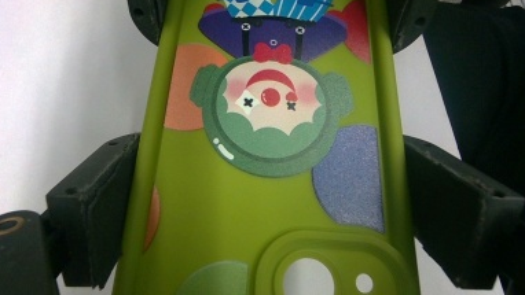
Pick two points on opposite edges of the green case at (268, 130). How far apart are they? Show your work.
Real span ≈ 6.8 cm
Opposite edges: (143, 130), (400, 130)
Apparent span = 400 - 143 = 257 px
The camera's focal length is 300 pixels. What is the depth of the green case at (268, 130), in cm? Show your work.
Distance from the camera = focal length × real span / apparent span = 300 × 6.8 / 257 = 7.9 cm
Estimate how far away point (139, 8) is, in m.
0.084
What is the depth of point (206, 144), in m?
0.079
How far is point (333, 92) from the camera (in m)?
0.083
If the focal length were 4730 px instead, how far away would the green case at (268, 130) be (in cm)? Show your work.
Distance from the camera = focal length × real span / apparent span = 4730 × 6.8 / 257 = 125.2 cm
